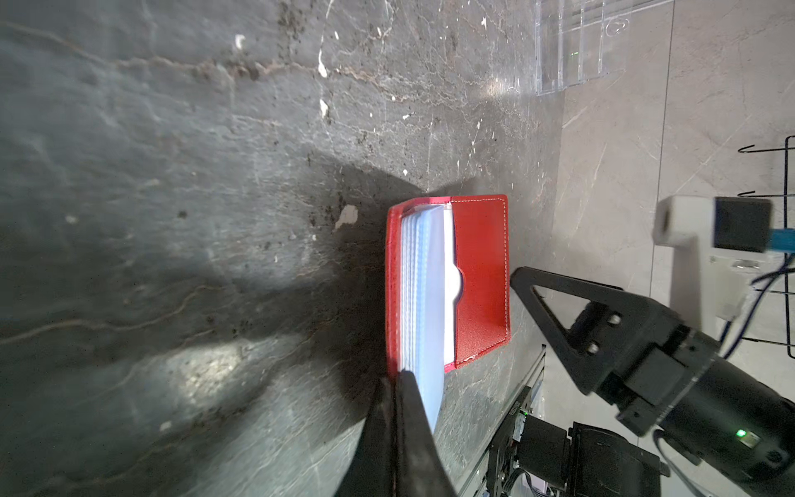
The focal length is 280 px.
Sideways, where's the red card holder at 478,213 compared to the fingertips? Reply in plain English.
To line the gripper up with the red card holder at 478,213, it needs to move 5.7 centimetres right.
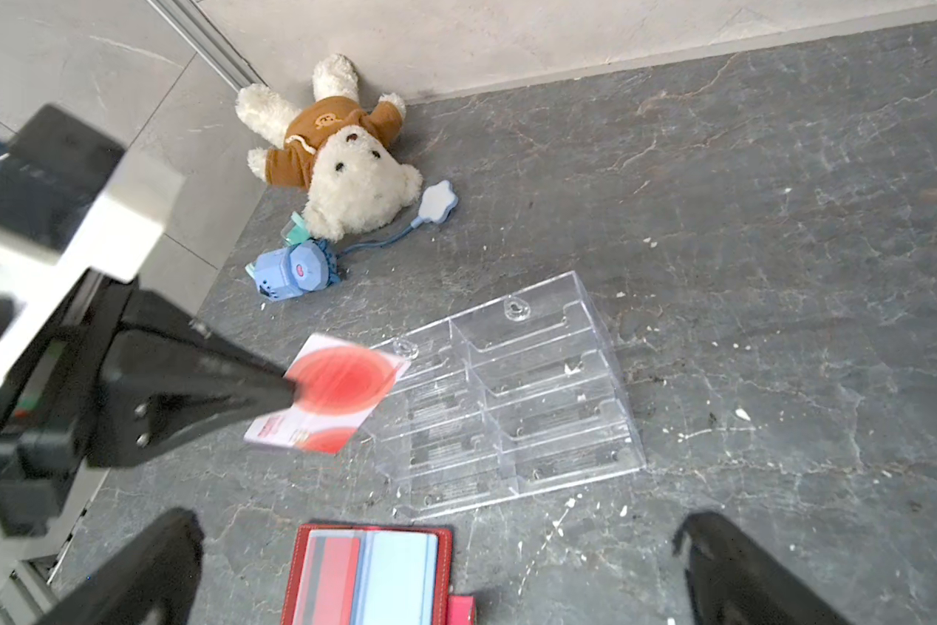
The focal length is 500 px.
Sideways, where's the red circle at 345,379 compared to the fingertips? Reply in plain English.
To line the gripper up with the red circle at 345,379, it needs to move 4.7 centimetres left.
